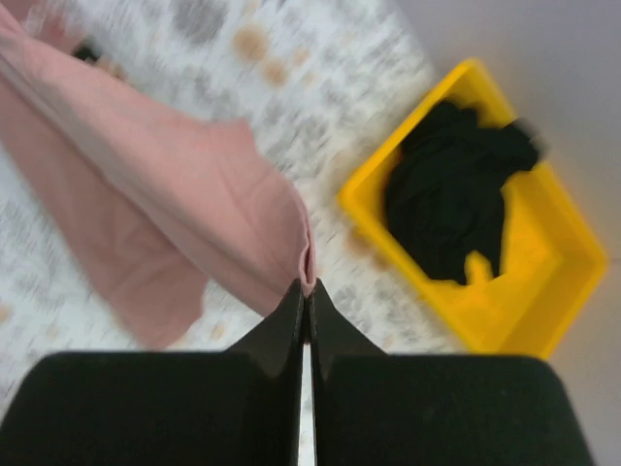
Find the distance between point (249, 314) and the camera. Answer: 43.4 cm
Find the distance between point (468, 209) and the camera. Answer: 46.2 cm
Find the distance between point (574, 402) and the camera. Answer: 45.3 cm
Find the distance between point (84, 38) and the camera. Answer: 36.7 cm
